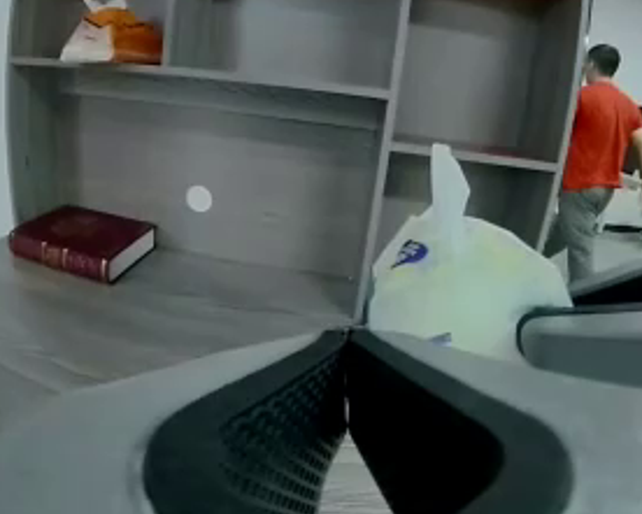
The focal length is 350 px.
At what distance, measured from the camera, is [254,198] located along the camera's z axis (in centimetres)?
61.1

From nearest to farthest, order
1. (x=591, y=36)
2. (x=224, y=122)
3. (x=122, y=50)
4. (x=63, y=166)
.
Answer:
(x=122, y=50)
(x=224, y=122)
(x=63, y=166)
(x=591, y=36)

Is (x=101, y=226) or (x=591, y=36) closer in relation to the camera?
(x=101, y=226)

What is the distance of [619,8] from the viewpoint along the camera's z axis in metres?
2.126

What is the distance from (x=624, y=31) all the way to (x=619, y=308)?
4.121 metres

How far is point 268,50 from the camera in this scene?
495 mm

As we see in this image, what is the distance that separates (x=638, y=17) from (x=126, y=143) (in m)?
4.351

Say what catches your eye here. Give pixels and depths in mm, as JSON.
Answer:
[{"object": "pack", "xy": [464, 280], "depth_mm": 154}]

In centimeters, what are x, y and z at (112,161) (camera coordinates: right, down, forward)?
(-39.7, -16.1, 60.4)

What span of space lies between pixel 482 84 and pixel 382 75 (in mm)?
170

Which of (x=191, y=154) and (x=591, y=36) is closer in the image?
(x=191, y=154)

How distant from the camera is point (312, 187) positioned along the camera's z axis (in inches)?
23.32

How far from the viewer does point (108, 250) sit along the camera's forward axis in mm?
540

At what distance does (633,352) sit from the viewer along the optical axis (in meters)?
0.100

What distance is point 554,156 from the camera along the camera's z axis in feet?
1.376

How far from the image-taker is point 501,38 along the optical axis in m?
0.449

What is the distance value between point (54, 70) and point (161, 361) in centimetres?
54.8

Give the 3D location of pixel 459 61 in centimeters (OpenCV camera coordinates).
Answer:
(22.3, -30.6, 47.5)
